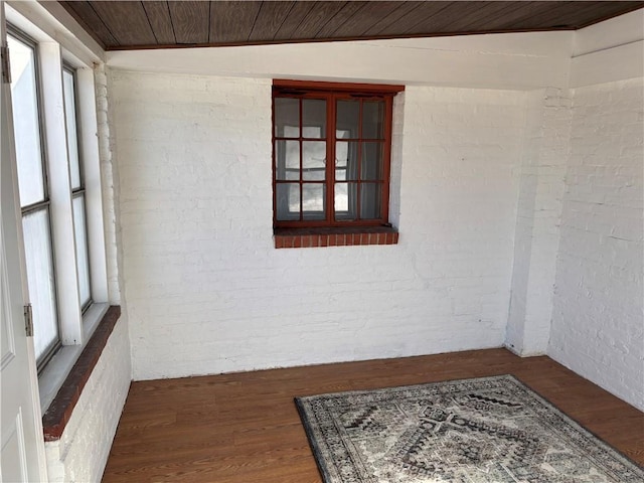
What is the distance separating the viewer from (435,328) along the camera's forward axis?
4.22m

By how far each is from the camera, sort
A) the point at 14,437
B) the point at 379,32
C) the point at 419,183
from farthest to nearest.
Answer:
the point at 419,183, the point at 379,32, the point at 14,437

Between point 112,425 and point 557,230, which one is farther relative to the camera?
point 557,230

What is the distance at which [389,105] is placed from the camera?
3947 millimetres

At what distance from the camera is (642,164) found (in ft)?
10.7

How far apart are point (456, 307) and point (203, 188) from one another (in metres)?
2.38

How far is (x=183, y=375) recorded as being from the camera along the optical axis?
148 inches

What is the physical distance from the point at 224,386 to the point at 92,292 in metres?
1.20

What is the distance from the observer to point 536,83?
3.75 meters

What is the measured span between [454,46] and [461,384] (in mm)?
2542

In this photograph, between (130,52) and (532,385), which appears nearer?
(130,52)

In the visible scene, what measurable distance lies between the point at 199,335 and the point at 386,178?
200cm

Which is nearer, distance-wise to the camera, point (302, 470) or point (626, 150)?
point (302, 470)

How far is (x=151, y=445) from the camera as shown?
2.89 metres

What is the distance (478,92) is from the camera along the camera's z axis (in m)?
3.90

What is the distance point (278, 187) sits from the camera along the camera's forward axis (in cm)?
391

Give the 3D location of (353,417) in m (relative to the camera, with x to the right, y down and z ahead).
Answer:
(0.21, 1.17, 3.20)

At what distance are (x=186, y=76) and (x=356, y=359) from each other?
2.60 metres

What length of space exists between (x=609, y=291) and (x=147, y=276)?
3437 millimetres

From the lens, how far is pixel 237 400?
342 centimetres

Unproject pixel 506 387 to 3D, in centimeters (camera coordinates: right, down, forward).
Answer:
(140, 111, 363)

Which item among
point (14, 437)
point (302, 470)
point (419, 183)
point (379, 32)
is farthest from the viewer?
point (419, 183)

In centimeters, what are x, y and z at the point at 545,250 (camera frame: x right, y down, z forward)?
(190, 7, 405)
